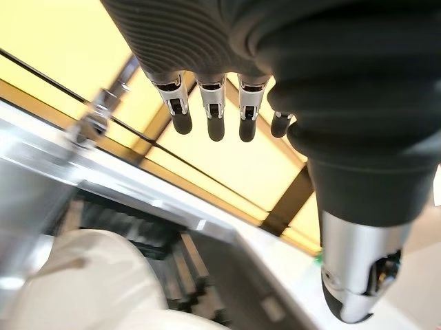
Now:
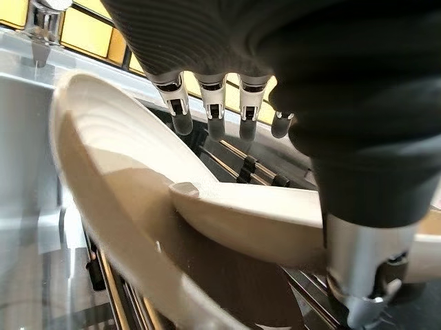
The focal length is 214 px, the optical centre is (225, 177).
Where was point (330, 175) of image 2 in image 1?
on the gripper
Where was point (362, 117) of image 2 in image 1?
on the gripper
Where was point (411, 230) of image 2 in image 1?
on the gripper
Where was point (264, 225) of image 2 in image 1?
out of view
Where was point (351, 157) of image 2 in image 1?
on the gripper
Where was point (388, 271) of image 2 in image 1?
on the gripper
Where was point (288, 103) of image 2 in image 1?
on the gripper
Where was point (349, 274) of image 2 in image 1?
on the gripper
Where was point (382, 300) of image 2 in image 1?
on the gripper
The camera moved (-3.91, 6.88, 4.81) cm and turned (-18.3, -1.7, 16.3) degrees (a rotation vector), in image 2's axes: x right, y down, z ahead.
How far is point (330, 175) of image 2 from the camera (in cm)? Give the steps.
Same point in image 1: it moves with the camera, so can't triangulate
Estimated depth ≈ 6.4 cm
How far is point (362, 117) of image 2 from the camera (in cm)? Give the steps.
Same point in image 1: it moves with the camera, so can't triangulate
Estimated depth ≈ 5.0 cm
